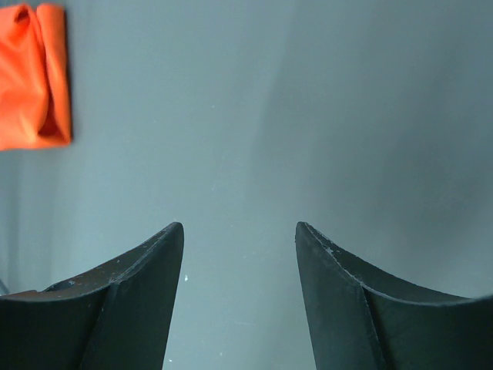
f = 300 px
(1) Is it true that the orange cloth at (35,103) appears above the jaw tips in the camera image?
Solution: Yes
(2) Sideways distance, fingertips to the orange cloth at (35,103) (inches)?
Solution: 10.4 inches to the left
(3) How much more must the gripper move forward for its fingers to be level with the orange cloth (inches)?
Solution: About 9.7 inches
